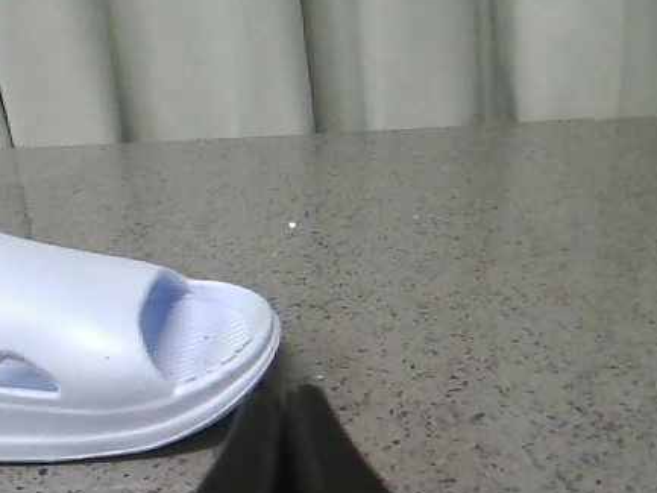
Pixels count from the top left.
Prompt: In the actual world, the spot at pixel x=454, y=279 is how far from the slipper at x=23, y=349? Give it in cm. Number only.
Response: 20.2

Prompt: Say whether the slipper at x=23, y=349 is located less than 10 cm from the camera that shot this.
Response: No.

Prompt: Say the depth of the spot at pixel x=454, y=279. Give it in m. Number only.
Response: 0.362

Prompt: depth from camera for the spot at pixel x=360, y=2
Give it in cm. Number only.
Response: 59.1

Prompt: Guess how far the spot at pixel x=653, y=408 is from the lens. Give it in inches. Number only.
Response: 10.4

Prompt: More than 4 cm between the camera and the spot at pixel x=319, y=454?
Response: Yes.

